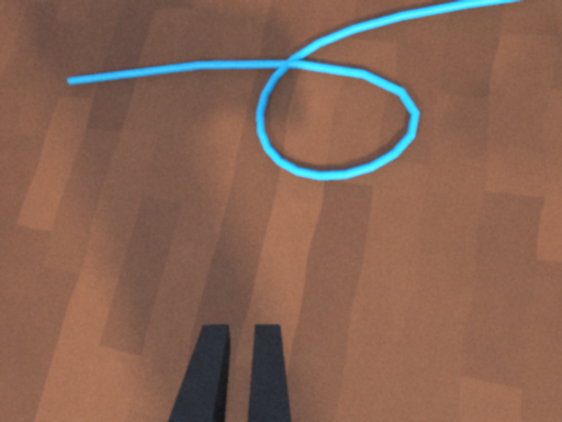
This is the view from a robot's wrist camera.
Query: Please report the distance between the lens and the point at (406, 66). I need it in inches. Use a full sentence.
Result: The range from the camera to the point at (406, 66) is 8.6 in.
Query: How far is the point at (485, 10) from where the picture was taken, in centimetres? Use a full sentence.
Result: The point at (485, 10) sits 21.6 cm from the camera.
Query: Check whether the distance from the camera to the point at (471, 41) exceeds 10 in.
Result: no
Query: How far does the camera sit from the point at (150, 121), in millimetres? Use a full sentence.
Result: In camera coordinates, the point at (150, 121) has a depth of 242 mm.
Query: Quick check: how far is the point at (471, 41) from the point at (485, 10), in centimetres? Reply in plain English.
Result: Straight-line distance, the point at (471, 41) to the point at (485, 10): 1.8 cm.
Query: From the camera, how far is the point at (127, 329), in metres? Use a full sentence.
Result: Measured from the camera, the point at (127, 329) is 0.215 m away.
